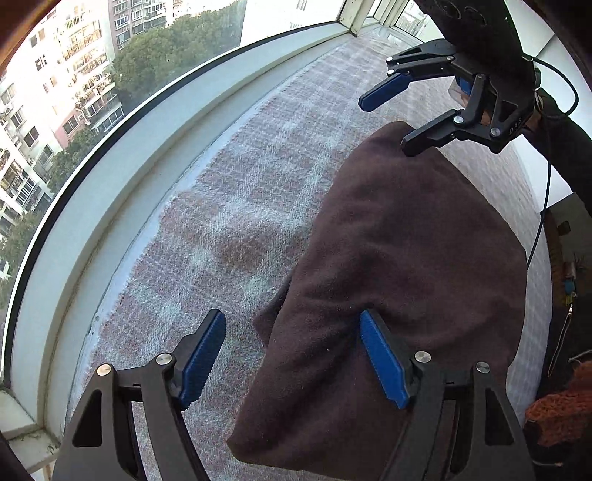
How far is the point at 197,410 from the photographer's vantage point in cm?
9.5

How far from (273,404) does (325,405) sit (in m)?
0.026

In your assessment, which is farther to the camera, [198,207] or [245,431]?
[198,207]

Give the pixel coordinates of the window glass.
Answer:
(74, 93)

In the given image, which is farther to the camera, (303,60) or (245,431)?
(303,60)

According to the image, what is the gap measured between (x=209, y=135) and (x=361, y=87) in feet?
0.698

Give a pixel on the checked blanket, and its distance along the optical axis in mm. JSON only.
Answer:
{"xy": [229, 207], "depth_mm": 138}

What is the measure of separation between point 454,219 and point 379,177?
7.2cm

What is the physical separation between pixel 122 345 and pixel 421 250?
19.4 cm

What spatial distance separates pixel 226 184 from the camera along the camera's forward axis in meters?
0.143

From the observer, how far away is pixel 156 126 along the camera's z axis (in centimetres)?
13.1

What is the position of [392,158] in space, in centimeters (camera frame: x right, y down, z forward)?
(7.2, -6.7, 14.5)

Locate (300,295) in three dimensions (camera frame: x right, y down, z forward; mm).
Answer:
(3, 23, 108)

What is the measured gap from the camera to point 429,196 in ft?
0.462

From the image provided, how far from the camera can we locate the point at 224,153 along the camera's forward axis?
15.0cm

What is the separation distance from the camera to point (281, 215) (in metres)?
0.143

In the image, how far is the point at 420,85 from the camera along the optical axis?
1.016 ft

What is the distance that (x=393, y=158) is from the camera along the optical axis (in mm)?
145

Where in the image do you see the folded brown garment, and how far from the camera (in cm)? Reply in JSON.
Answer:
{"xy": [407, 259], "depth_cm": 12.3}

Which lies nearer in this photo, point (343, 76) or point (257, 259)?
point (257, 259)
